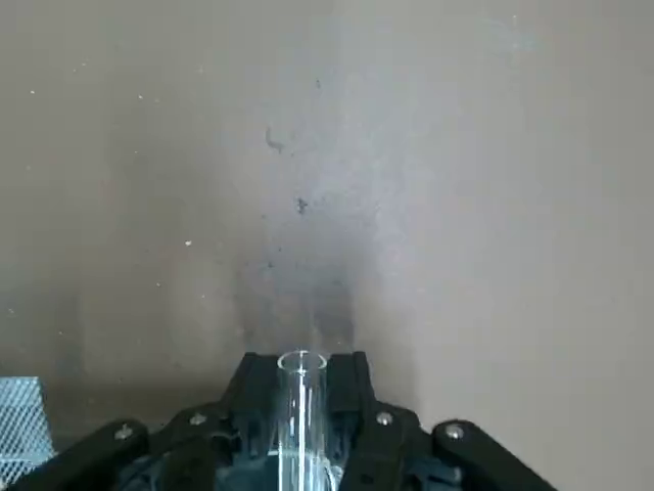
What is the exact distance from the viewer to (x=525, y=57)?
198 millimetres

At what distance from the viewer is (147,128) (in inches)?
7.67

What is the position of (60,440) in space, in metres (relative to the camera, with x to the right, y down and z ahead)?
(-0.128, 0.091, 0.186)

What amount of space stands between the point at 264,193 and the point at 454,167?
9.4 centimetres

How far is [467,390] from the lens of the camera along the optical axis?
189mm

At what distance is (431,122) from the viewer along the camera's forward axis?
19.6cm

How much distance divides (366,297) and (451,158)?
80 mm

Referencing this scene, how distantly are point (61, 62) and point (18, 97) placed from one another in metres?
0.027

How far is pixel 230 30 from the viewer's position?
198mm

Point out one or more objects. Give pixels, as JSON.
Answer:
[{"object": "clear glass tube", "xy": [301, 414]}]

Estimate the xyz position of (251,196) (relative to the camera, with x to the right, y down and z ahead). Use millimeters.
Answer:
(-38, -26, 193)

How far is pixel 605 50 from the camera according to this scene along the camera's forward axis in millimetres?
199

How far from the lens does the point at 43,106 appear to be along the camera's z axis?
0.195 m

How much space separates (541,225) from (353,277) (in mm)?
96

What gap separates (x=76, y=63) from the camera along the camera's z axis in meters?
0.196
